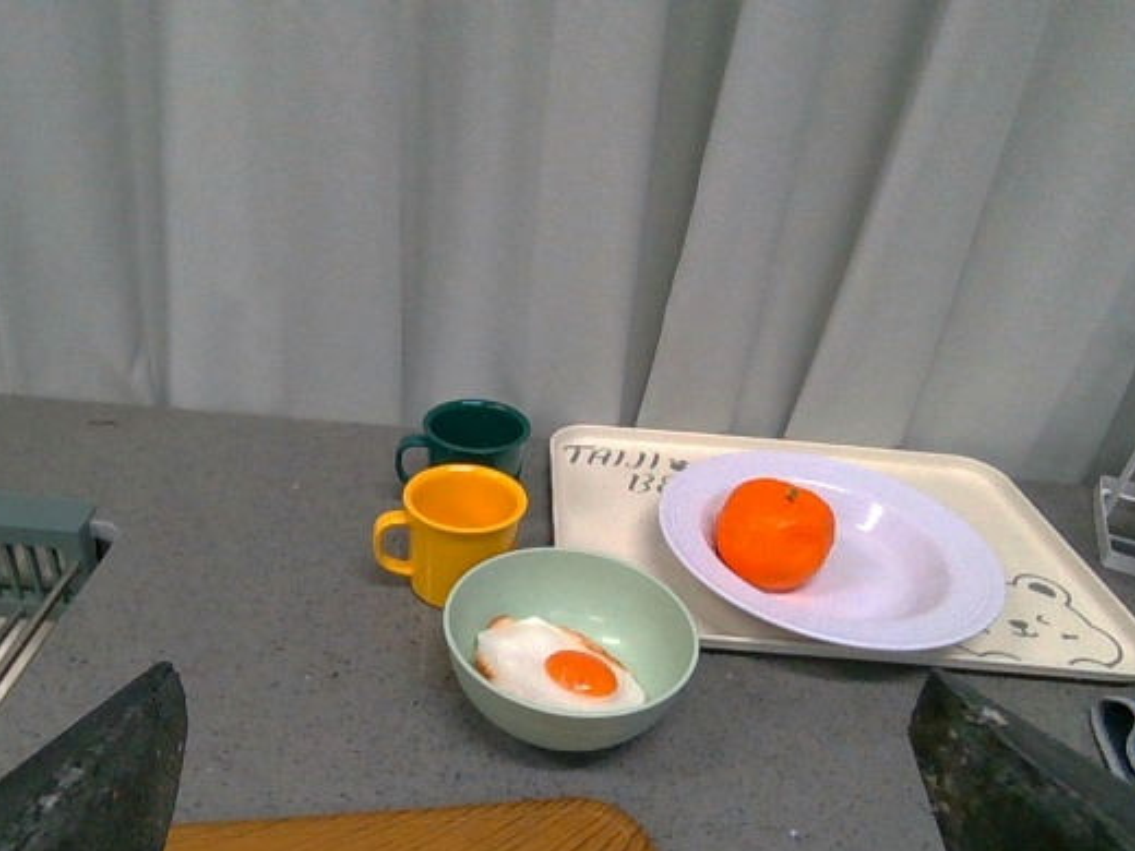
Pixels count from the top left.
the orange width (real): 72 millimeters
estimated width of the pale green bowl: 130 millimeters
width (the yellow mug): 88 millimeters
sensor-to-plate distance: 610 millimeters
